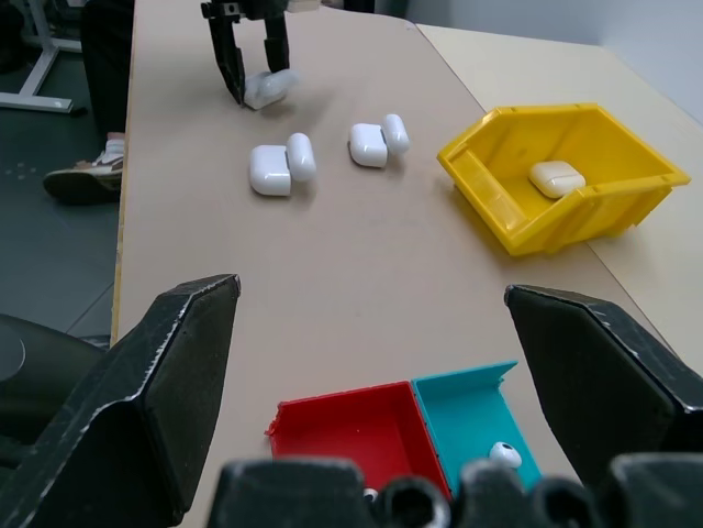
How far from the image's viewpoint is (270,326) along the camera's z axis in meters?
0.26

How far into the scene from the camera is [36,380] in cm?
33.9

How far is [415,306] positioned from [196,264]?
147 millimetres

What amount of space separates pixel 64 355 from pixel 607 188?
45.5cm

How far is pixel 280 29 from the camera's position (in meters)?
0.39

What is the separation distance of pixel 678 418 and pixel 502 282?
278 millimetres

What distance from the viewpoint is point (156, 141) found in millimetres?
348

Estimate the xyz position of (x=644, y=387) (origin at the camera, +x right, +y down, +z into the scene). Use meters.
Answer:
(0.042, 0.018, 0.060)

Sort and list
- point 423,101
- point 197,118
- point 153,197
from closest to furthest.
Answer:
1. point 153,197
2. point 197,118
3. point 423,101

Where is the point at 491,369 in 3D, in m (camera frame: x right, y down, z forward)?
(0.079, 0.058, 0.236)

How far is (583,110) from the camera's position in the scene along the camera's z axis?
0.40 m

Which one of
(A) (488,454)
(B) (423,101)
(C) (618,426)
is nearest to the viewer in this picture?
(C) (618,426)

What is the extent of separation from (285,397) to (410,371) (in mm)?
77

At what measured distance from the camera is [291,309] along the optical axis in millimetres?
270

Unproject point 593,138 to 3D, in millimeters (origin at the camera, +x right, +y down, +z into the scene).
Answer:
(234, -118, 409)

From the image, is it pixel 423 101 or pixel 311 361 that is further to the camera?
pixel 423 101

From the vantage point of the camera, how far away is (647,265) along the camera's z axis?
376mm

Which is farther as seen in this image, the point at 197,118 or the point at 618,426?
the point at 197,118

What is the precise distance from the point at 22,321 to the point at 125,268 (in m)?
0.19

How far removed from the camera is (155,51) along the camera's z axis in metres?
0.44

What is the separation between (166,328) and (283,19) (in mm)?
396

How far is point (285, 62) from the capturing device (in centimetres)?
41.0

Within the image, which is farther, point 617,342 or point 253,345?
point 253,345
